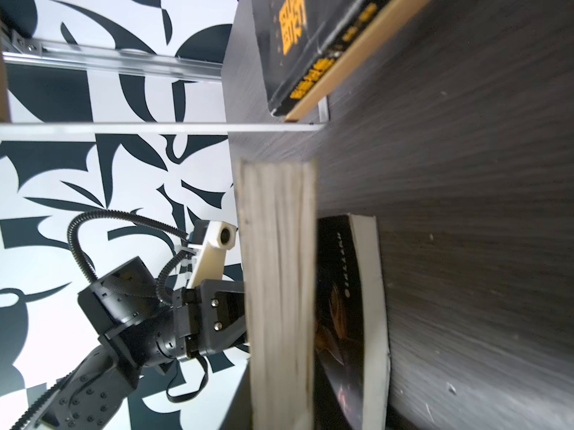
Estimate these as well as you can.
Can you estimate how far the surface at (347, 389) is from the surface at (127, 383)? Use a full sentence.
The real-world distance between the surface at (127, 383) and the surface at (347, 389) is approximately 0.241 metres.
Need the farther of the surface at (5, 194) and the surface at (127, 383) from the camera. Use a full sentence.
Depth comparison of the surface at (5, 194) and the surface at (127, 383): the farther is the surface at (5, 194).
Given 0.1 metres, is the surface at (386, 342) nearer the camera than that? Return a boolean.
false
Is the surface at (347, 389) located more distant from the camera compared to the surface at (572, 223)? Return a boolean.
true
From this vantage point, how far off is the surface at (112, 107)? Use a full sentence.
The surface at (112, 107) has a depth from the camera of 0.565 metres.
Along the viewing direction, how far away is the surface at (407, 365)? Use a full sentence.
The range from the camera to the surface at (407, 365) is 0.142 metres.
